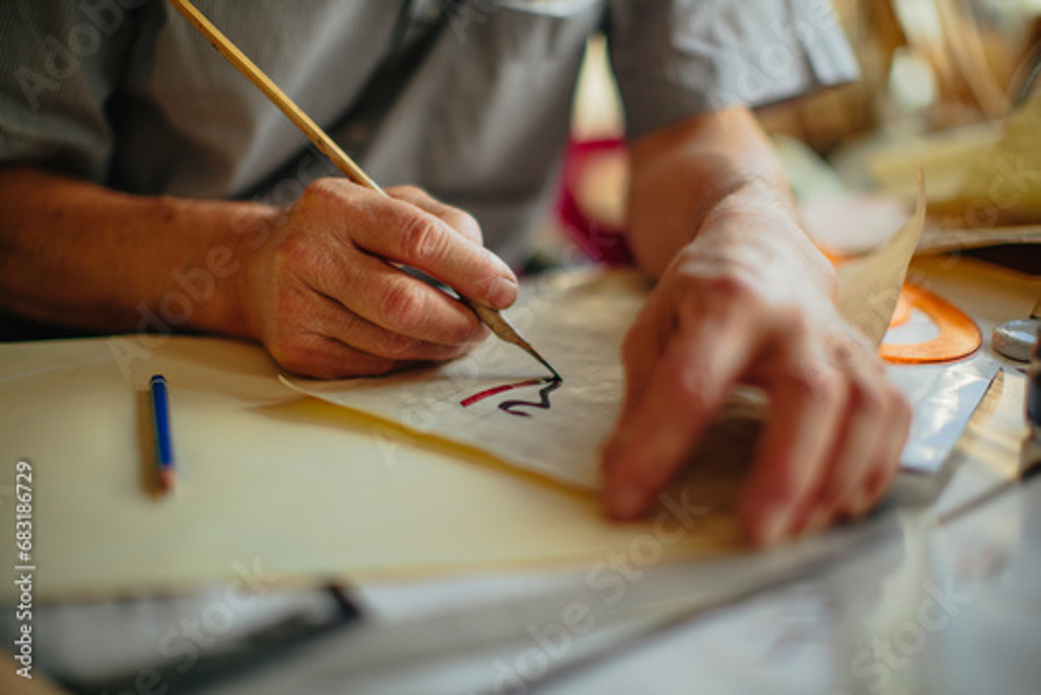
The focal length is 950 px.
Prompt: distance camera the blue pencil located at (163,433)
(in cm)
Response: Approx. 55 centimeters

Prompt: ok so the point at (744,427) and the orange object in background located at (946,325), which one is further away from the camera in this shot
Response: The orange object in background located at (946,325)

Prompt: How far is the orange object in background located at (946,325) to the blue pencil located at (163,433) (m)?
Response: Approx. 0.54 meters

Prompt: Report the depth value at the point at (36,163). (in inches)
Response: Approx. 31 inches

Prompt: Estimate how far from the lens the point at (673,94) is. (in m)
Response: Approx. 0.85 meters

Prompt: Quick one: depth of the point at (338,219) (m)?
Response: Approx. 0.62 meters

